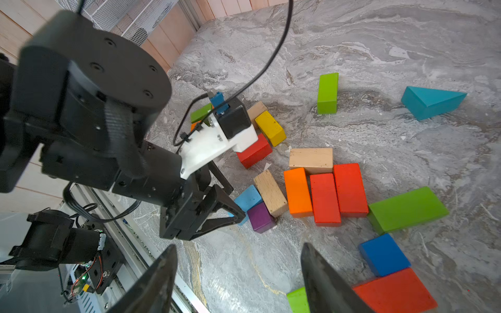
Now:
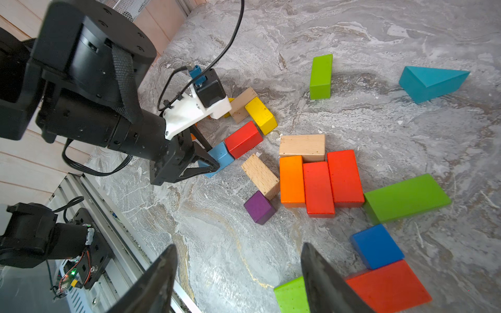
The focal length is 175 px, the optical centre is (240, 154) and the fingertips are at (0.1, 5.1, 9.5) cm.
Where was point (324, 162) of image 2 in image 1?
[331, 174]
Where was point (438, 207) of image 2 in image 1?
[438, 217]
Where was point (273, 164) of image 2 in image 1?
[282, 175]
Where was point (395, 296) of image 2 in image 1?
[403, 303]
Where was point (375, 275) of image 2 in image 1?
[383, 282]
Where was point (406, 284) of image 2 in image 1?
[413, 291]
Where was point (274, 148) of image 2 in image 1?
[284, 159]
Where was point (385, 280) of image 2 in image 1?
[392, 287]
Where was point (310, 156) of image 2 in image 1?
[319, 168]
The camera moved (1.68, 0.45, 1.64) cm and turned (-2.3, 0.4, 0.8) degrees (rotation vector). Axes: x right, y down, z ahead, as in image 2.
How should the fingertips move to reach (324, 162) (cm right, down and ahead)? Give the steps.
In image 1: (331, 174)
Lens distortion: small
Without the rotation = (331, 174) rotated by (2.3, -0.4, -0.8) degrees = (329, 166)
Shift in x = 329 - 324 = 5 px, too small to triangulate
Depth ~ 22.0 cm
Right of the camera = (x - centre x) * depth / focal length = (324 - 240) * 22.0 / 175 = 10.6 cm
Down from the camera = (y - centre y) * depth / focal length = (162 - 154) * 22.0 / 175 = 1.0 cm
Offset = (right, down, depth) - fingertips = (10.6, 1.0, 22.0) - (0.1, 5.1, 9.5) = (10.5, -4.1, 12.5) cm
Is that point where the fingertips would close? no
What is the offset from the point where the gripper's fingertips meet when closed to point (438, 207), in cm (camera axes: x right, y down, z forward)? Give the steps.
In image 1: (438, 217)
Lens distortion: small
Without the rotation = (438, 217) rotated by (2.3, -0.4, -0.8) degrees = (433, 206)
Shift in x = 433 - 438 = -5 px, too small to triangulate
Depth ~ 16.4 cm
Right of the camera ~ 18.6 cm
Down from the camera ~ 4.6 cm
Offset = (right, down, depth) - fingertips = (18.6, 4.6, 16.4) - (0.1, 5.1, 9.5) = (18.5, -0.5, 6.9) cm
Is that point where the fingertips would close? no
